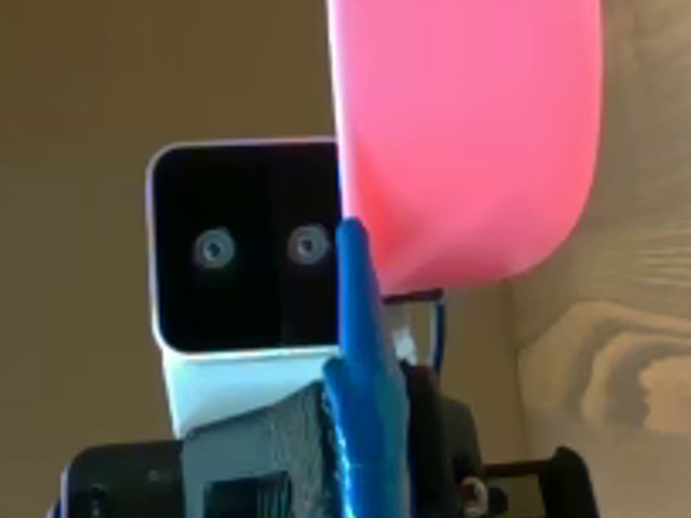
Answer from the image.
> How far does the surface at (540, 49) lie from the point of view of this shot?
about 128 mm
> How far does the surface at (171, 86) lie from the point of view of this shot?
about 961 mm
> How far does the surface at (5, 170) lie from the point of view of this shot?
about 923 mm
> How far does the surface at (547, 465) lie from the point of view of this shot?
about 213 mm
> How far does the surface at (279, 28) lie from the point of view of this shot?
about 988 mm
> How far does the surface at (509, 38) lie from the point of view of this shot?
about 128 mm
